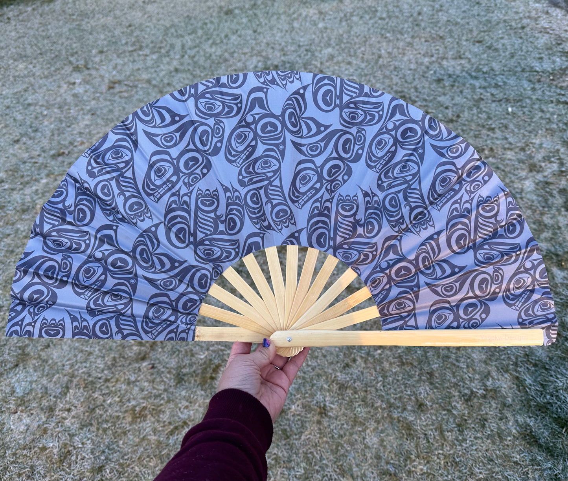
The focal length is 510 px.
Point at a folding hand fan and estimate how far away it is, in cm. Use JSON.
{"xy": [289, 198], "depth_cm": 67.5}
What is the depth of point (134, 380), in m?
0.881
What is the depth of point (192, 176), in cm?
67.2
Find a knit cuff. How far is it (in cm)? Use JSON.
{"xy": [242, 413], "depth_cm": 62.2}
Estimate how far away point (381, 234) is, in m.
0.661
